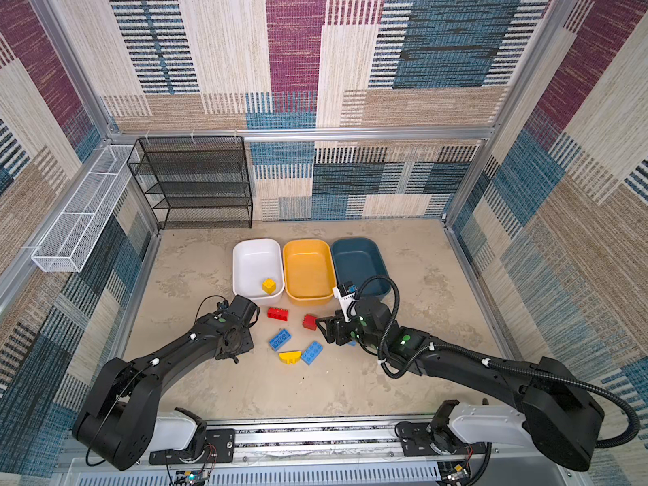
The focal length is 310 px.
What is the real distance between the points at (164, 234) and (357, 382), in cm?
88.7
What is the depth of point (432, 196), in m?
1.19
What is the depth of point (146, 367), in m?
0.47
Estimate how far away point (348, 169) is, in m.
1.10
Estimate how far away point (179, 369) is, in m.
0.50
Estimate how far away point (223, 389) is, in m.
0.84
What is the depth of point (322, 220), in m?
1.27
